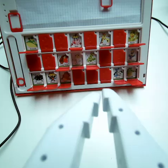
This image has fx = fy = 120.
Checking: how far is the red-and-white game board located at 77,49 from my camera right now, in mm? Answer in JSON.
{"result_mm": 255}
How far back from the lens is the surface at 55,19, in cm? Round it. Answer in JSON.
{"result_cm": 24}
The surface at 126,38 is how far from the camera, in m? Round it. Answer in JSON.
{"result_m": 0.26}
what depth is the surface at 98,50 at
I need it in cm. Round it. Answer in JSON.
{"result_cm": 26}
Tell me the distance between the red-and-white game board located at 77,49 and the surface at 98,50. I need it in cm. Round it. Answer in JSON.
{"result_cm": 4}
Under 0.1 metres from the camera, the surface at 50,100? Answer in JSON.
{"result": false}
